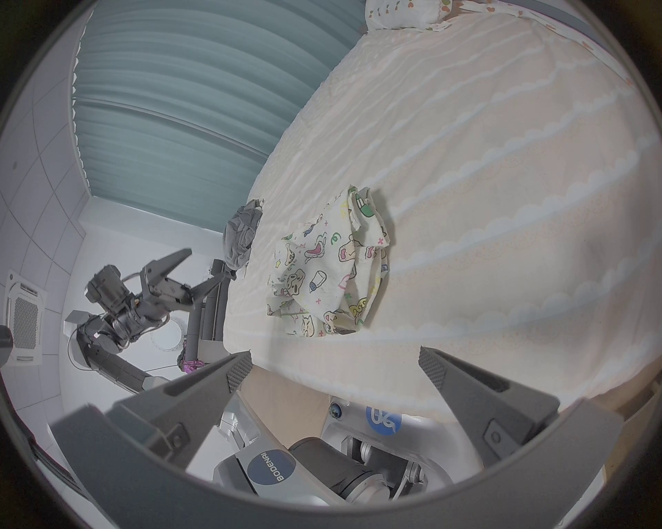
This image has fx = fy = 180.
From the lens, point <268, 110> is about 112 cm away.
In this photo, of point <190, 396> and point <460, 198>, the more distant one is point <460, 198>.
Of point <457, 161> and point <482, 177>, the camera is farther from point <457, 161>.
